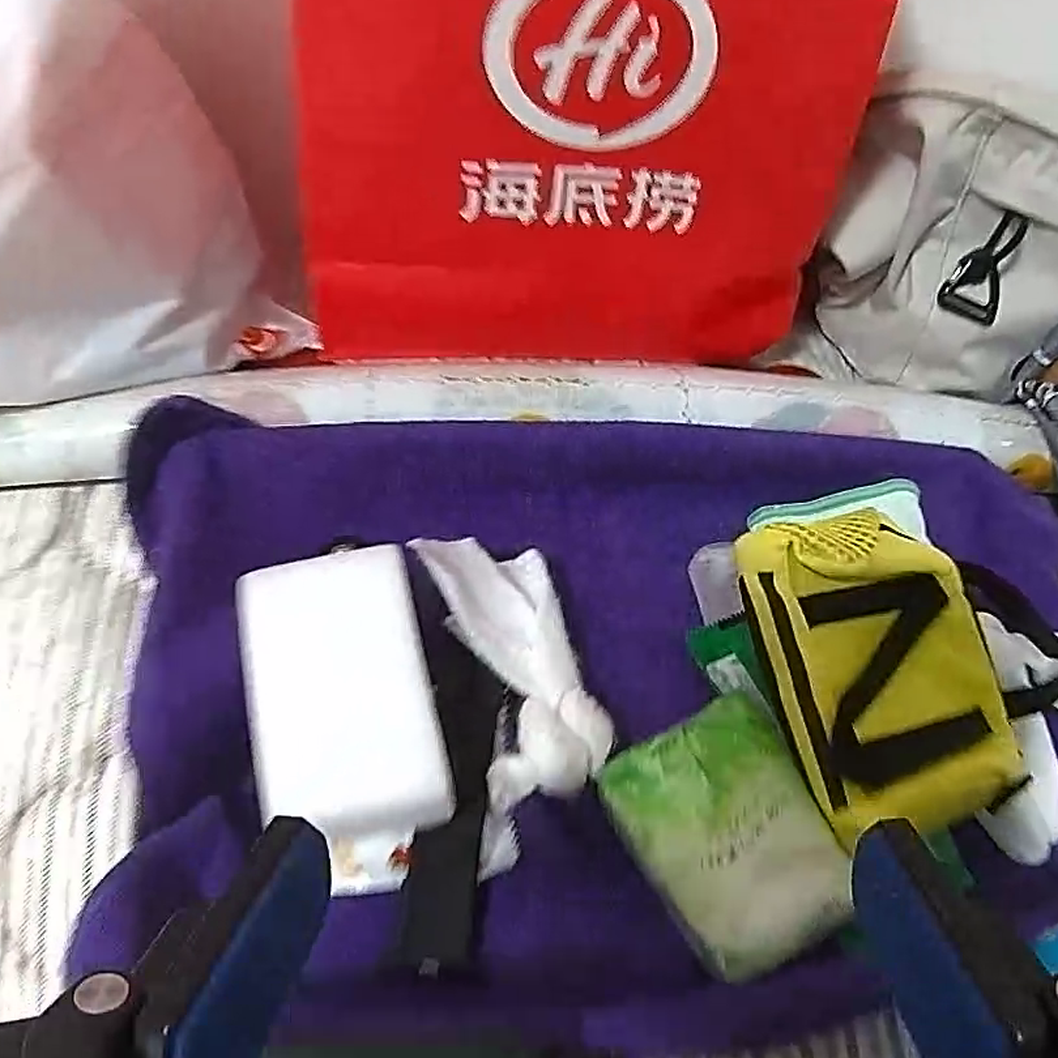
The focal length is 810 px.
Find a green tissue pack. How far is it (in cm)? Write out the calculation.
Location: (709, 802)
Endpoints: (653, 885), (810, 797)
Apparent size = √((810 - 653)² + (885 - 797)²) = 180 px
Physical size ≈ 5.1 cm
Distance from the camera = focal length × physical size / apparent size = 810 × 5.1 / 180 = 22.9 cm
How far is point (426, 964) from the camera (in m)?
0.21
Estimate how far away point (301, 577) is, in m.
0.22
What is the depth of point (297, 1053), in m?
0.14
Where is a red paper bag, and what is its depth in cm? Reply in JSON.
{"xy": [593, 5], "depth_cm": 22.2}
